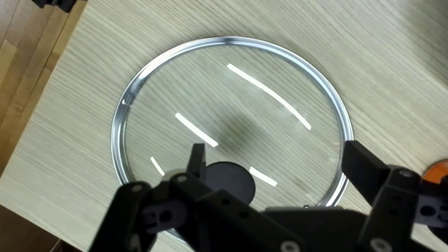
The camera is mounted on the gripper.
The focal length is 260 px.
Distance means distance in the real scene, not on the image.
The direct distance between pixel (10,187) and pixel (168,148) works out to 239 mm.
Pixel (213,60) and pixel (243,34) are 41 mm apart.
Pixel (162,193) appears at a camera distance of 110 mm.
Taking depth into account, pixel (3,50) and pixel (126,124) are 1169 mm apart.
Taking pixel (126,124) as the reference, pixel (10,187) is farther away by 49 mm.
